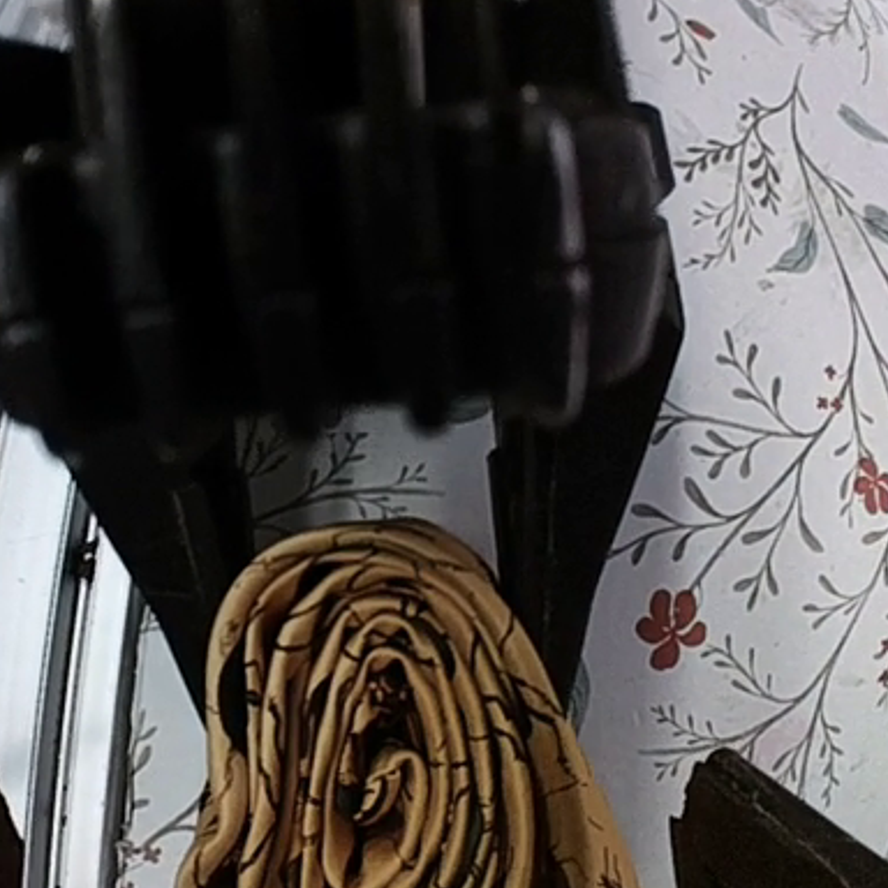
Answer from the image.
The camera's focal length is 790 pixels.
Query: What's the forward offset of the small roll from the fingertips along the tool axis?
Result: About 12 millimetres.
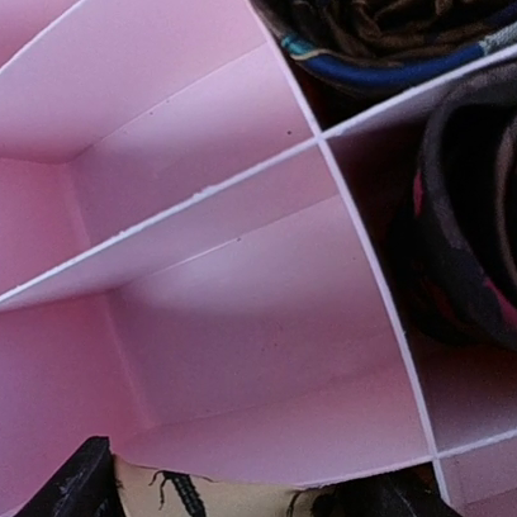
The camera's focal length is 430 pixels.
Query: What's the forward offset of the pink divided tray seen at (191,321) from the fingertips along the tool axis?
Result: About 63 millimetres.
